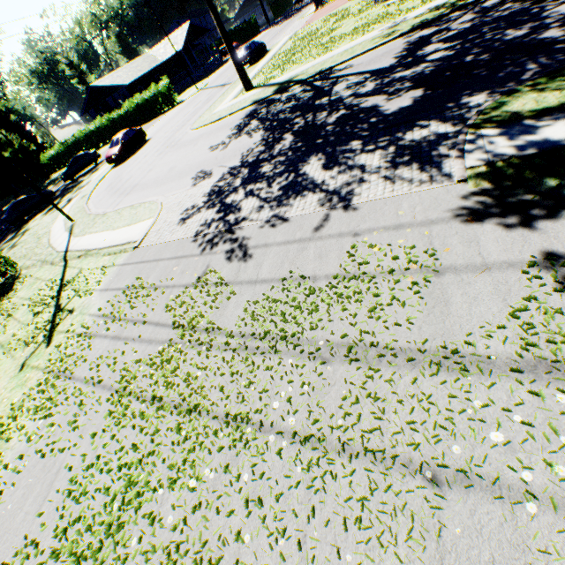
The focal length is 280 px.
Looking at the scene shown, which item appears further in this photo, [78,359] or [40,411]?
[78,359]

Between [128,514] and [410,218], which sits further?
[410,218]

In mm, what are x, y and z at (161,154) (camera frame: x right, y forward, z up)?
(-8371, 19625, 8923)

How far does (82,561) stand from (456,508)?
4748mm

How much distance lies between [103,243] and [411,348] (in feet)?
41.8

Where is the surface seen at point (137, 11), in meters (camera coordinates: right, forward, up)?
(-39.49, 76.81, 73.81)

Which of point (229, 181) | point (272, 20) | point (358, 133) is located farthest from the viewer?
point (272, 20)

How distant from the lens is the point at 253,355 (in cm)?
478

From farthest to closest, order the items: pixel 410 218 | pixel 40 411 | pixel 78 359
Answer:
pixel 78 359 → pixel 40 411 → pixel 410 218

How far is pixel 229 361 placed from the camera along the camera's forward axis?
4.93 m

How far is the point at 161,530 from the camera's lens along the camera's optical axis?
3611 mm

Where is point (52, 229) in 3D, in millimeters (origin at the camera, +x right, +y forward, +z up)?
(-15327, 18828, 3560)

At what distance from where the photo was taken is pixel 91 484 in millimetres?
4520

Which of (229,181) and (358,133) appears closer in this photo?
(358,133)

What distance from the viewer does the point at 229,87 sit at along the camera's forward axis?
25734 millimetres

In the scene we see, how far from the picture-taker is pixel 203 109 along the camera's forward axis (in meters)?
24.9

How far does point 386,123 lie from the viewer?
8109mm

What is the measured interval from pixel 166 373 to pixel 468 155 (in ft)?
23.6

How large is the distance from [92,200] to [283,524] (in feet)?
75.0

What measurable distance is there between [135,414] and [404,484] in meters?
4.42

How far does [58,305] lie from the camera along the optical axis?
995 cm

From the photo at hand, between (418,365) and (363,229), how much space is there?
2955 mm

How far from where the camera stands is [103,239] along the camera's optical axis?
12344mm
